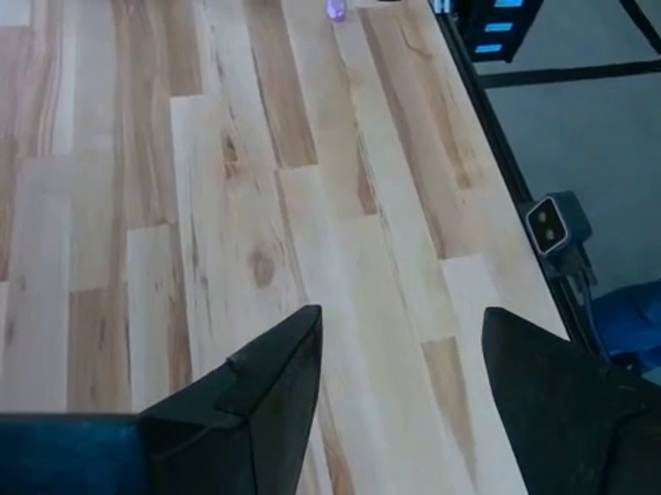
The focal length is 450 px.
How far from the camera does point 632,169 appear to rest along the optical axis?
147.3 cm

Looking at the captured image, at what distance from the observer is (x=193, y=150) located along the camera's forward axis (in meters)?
0.44

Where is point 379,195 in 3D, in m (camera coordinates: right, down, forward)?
(0.048, -0.050, 0.428)

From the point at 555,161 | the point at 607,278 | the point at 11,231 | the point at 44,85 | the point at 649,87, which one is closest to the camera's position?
the point at 11,231

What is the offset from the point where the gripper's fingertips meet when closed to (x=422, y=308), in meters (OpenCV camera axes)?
(0.060, 0.033, 0.275)

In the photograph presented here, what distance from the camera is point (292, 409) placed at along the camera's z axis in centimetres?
7.5

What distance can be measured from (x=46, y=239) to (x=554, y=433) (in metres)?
0.42

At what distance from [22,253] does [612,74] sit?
2.00 meters

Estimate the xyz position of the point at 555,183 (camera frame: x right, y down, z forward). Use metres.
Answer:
(0.752, -0.214, 1.425)

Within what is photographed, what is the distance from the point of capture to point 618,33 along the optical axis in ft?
5.83

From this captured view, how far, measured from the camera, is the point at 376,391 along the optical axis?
0.35 metres

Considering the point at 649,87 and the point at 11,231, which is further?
the point at 649,87

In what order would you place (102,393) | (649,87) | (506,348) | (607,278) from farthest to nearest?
1. (649,87)
2. (607,278)
3. (102,393)
4. (506,348)

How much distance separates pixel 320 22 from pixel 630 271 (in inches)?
49.97

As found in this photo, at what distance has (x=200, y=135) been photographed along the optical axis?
0.45 metres

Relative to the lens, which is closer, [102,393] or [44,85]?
[102,393]

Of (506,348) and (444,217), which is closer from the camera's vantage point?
(506,348)

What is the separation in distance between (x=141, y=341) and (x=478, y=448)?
27.8cm

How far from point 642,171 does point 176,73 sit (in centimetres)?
160.7

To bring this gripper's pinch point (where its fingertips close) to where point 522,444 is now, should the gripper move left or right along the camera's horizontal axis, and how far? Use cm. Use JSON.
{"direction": "right", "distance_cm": 1.8}

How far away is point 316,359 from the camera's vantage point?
0.307 feet

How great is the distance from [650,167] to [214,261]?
168.1 cm

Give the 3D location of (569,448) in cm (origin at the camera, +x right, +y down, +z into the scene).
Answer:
(3.9, 3.3, 6.9)

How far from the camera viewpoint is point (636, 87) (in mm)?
1652

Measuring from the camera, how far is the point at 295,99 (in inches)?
18.59

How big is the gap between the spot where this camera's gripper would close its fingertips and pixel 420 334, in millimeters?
278

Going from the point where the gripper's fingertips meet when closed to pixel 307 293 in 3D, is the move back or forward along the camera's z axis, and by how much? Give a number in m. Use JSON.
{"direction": "forward", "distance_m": 0.277}
